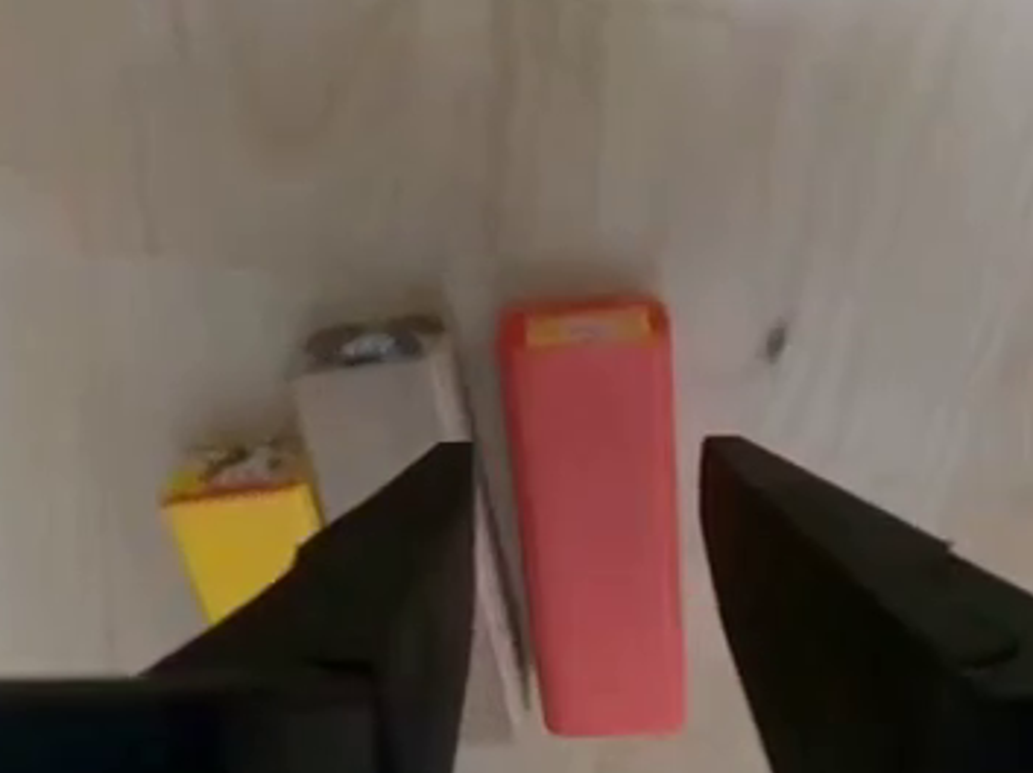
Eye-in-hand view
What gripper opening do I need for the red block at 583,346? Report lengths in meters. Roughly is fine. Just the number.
0.02
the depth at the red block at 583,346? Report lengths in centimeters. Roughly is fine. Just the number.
13
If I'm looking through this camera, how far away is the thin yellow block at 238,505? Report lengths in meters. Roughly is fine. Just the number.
0.14
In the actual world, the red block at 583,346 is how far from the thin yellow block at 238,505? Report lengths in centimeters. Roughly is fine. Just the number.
6
